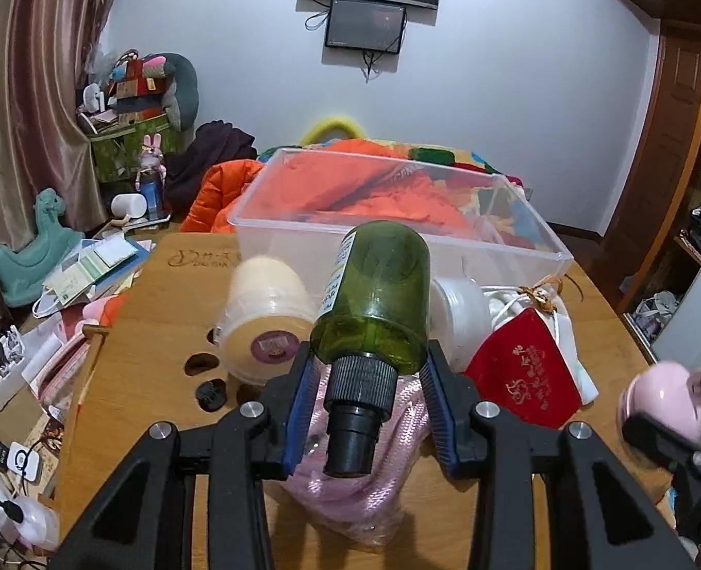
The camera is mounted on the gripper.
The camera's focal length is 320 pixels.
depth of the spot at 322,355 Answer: Its depth is about 10.2 cm.
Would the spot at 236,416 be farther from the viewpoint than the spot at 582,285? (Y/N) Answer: N
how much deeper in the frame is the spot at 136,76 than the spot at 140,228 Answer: Around 23.7 cm, I think.
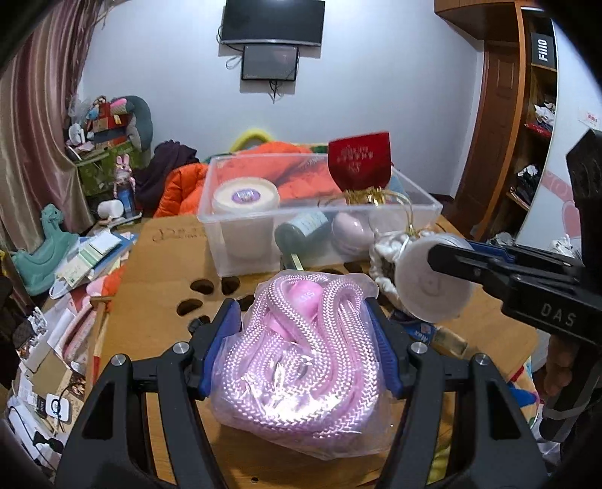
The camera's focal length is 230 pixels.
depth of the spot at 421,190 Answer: Its depth is about 25.8 cm.
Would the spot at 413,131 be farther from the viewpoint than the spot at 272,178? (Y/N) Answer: Y
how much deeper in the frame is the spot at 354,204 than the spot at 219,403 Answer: Around 17.6 cm, I think.
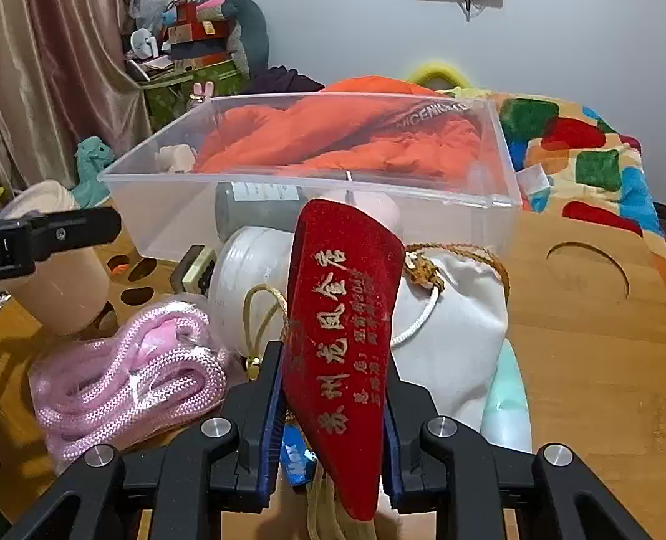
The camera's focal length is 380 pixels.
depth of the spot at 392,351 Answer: Its depth is about 14.1 cm.
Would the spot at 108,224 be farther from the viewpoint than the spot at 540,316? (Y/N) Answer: N
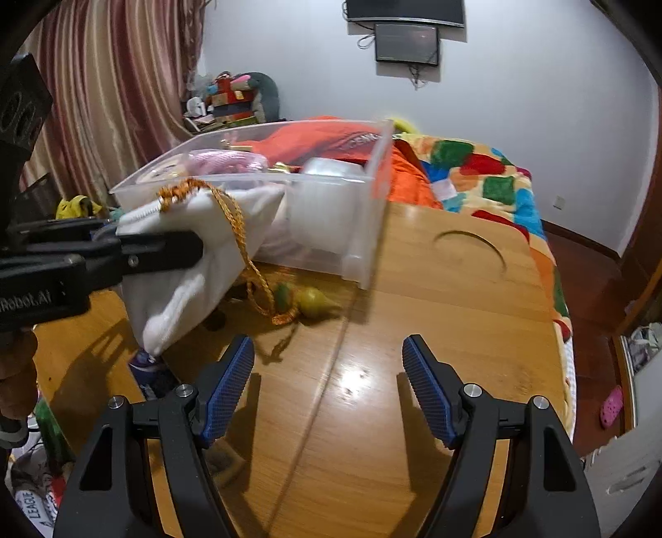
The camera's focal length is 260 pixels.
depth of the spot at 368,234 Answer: Its depth is about 14.2 cm.
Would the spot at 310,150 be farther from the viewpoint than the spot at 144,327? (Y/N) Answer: Y
